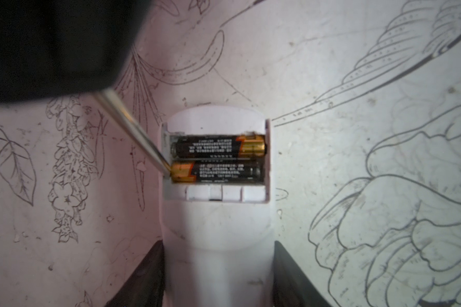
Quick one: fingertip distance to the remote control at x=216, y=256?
0.014 m
